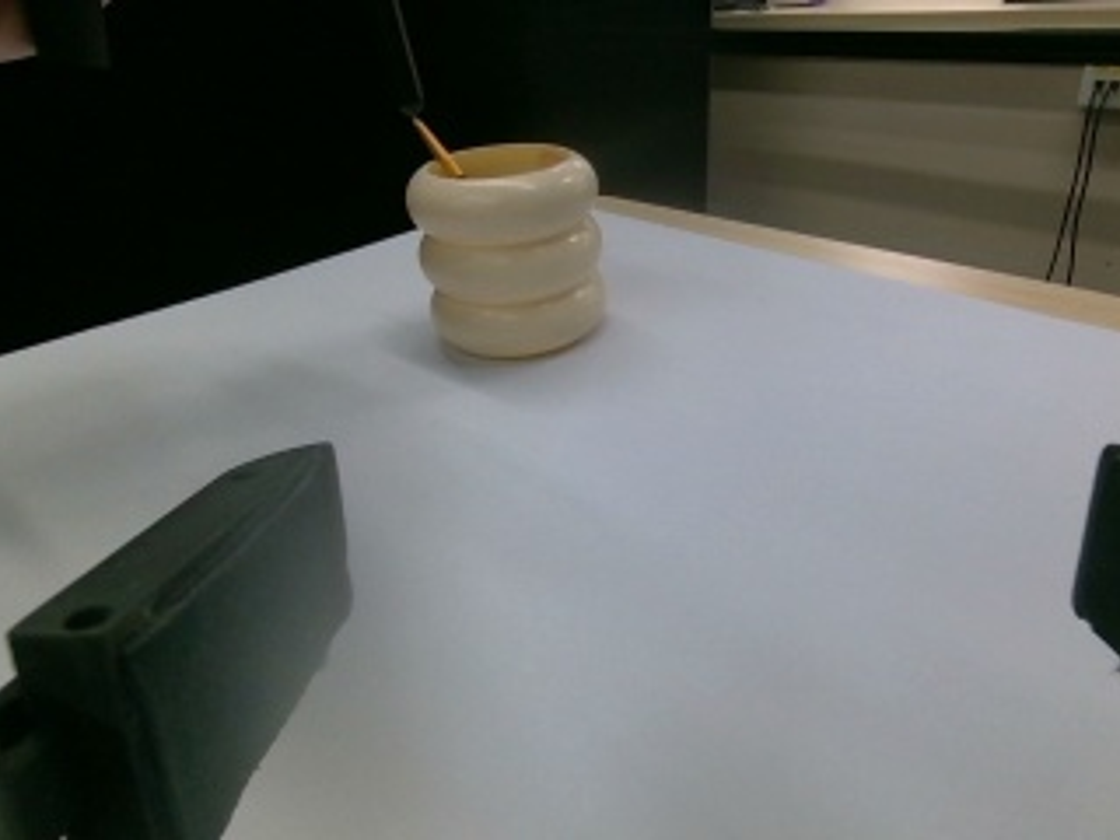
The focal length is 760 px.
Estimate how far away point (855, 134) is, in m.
1.530
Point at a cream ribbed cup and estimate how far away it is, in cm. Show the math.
Position in the image: (512, 239)
Opposite edges: (421, 256), (599, 244)
Span in pixels = sqrt((599 - 421)**2 + (256 - 244)**2) = 178 px
True span ~ 9.5 cm
Distance = focal length * true span / span in pixels = 760 * 9.5 / 178 = 40.6 cm
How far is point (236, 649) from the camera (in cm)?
6.8
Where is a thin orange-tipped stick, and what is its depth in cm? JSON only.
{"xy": [446, 162], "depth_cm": 41.8}
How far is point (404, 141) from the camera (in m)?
0.998
